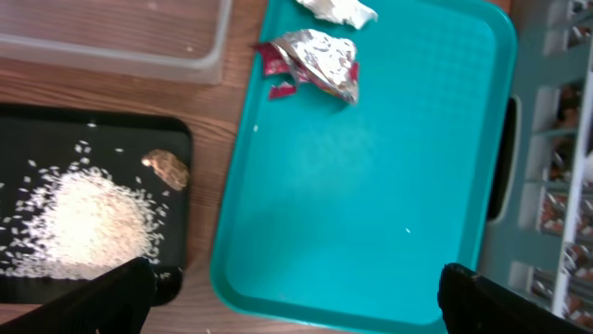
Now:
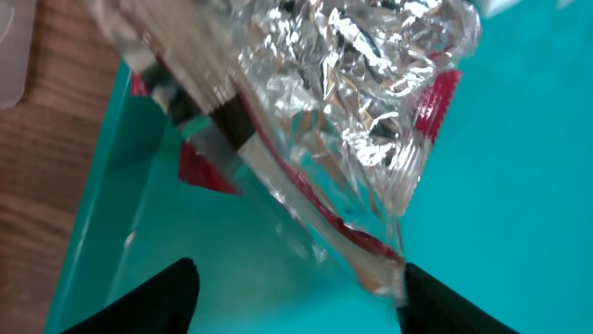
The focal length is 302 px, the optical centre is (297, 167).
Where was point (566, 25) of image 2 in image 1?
[393, 31]
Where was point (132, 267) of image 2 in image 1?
[258, 143]
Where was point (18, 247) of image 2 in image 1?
[215, 140]
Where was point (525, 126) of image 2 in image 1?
[393, 65]
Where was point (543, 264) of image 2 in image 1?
[425, 120]
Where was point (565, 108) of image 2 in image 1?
[405, 56]
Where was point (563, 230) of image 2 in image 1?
[427, 104]
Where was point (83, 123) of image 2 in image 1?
[238, 89]
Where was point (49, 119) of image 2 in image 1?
[227, 89]
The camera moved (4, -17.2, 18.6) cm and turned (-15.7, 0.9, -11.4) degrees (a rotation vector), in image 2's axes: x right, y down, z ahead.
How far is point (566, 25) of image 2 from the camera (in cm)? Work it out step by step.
Same point in image 1: (393, 31)
Lens distortion: small
Corrected for the turn = (393, 31) rotated by (15.7, -0.9, 11.4) degrees = (442, -57)
Shift in x = 442 − 566 = -124 px
Pixels from centre = 442 − 297 = 145 px
Depth = (focal length × move right − pixels from centre × move ahead) ÷ shift = (302 × 4 − 145 × 18.6) ÷ (-124) = (1208 − 2697) ÷ (-124) = -1489 ÷ (-124) = 12.0 cm
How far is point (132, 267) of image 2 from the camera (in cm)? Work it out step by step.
Same point in image 1: (258, 143)
Lens distortion: small
Corrected for the turn = (258, 143) rotated by (15.7, -0.9, 11.4) degrees = (265, 48)
Shift in y = 48 − 267 = -219 px
Pixels from centre = 48 − 167 = -119 px
Depth = (focal length × move down − pixels from centre × move ahead) ÷ shift = (302 × (-17.2) − (-119) × 18.6) ÷ (-219) = (-5194.4 − (-2213.4)) ÷ (-219) = -2981 ÷ (-219) = 13.6 cm
